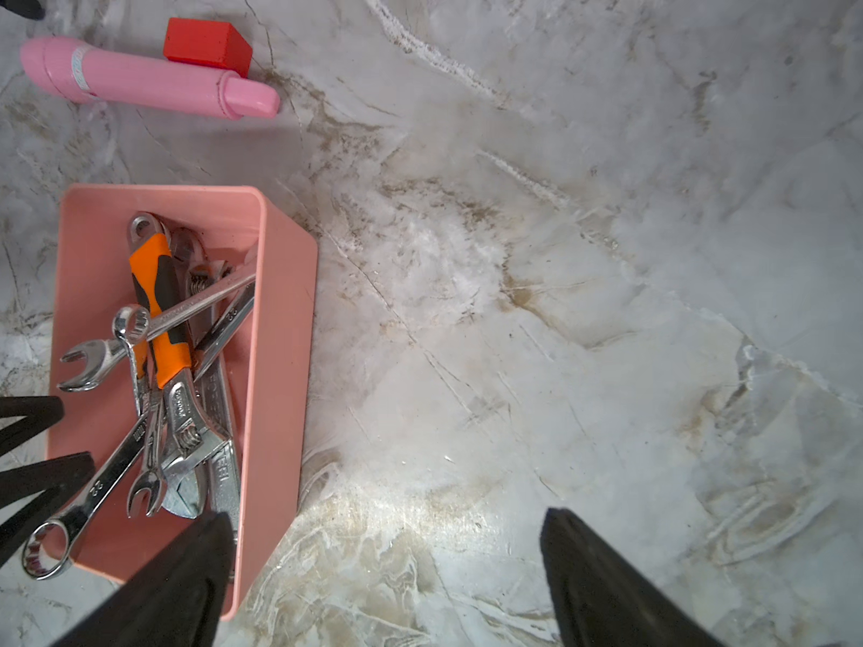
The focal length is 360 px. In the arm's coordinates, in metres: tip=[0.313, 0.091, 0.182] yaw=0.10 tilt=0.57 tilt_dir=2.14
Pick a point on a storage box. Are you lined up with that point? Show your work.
Storage box: pixel (279, 335)
Spot straight below the gripper: (456, 408)
Gap right in the picture: about -0.107 m
Gap up in the picture: about 0.047 m
Picture right, in the arm's axes = (cos(yaw), sin(yaw)) = (cos(0.10), sin(0.10)) = (0.995, 0.100)
Picture up, in the arm's axes = (-sin(yaw), cos(yaw)) = (-0.100, 0.995)
Move = gap right * picture right + gap up * picture up = -0.107 * (0.995, 0.100) + 0.047 * (-0.100, 0.995) = (-0.111, 0.036) m
Target = tip + move = (0.313, 0.091) + (-0.111, 0.036) = (0.202, 0.127) m
Distance to move = sqrt((-0.111)^2 + 0.036^2) = 0.117 m
Lined up (within 0.02 m)? 0.117 >= 0.02, so no
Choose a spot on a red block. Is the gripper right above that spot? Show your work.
Red block: pixel (207, 43)
Spot straight below the gripper: (456, 408)
Gap right in the picture: about -0.182 m
Gap up in the picture: about 0.251 m
Picture right, in the arm's axes = (cos(yaw), sin(yaw)) = (cos(0.10), sin(0.10)) = (0.995, 0.100)
Picture up, in the arm's axes = (-sin(yaw), cos(yaw)) = (-0.100, 0.995)
Move = gap right * picture right + gap up * picture up = -0.182 * (0.995, 0.100) + 0.251 * (-0.100, 0.995) = (-0.206, 0.232) m
Target = tip + move = (0.313, 0.091) + (-0.206, 0.232) = (0.107, 0.323) m
Distance to move = sqrt((-0.206)^2 + 0.232^2) = 0.310 m
Lined up (within 0.02 m)? 0.310 >= 0.02, so no
